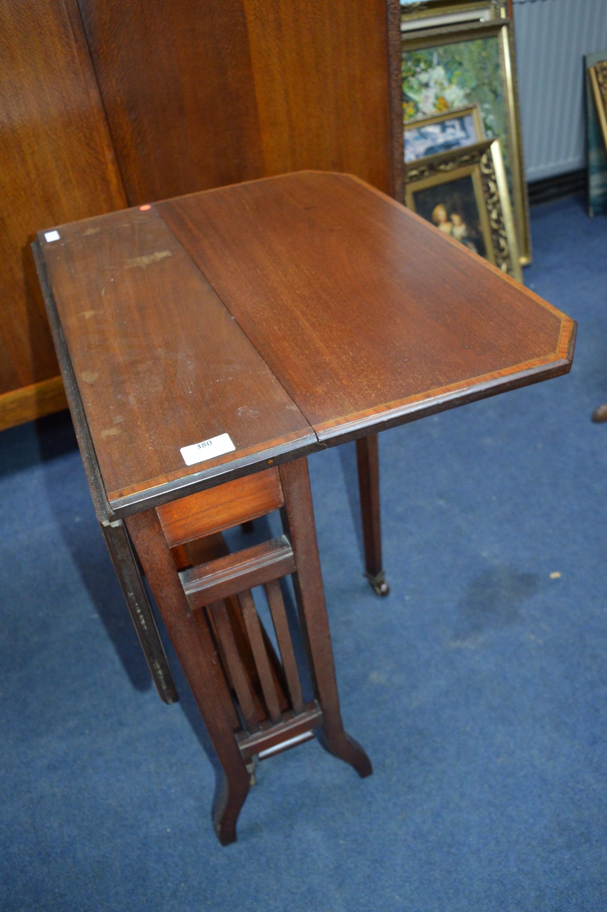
How much distance separates the camera from the ornate gold frame seen at (x=509, y=90)?
(A) 441 centimetres
(B) 271 centimetres
(C) 166 centimetres
B
Give me the direct distance from the mahogany drop leaf table seen at (x=257, y=399) to the ornate gold frame seen at (x=509, y=90).
(A) 169 centimetres
(B) 272 centimetres
A
I want to know how far the mahogany drop leaf table seen at (x=257, y=399) is from the camera.
(A) 317 centimetres
(B) 208 centimetres
(C) 90 centimetres
(D) 137 centimetres
D
